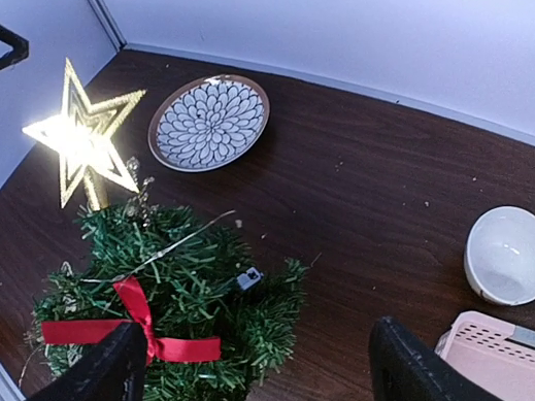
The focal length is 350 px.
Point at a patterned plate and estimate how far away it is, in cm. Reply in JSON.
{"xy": [211, 121], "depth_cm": 59.2}
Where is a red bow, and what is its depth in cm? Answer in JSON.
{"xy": [84, 332], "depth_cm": 15.0}
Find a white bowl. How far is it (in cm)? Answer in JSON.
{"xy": [509, 251], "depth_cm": 33.4}
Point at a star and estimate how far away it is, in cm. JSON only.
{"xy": [78, 132], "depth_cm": 19.0}
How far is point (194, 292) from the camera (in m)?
0.177
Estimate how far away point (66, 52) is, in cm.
75.4
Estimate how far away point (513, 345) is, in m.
0.253
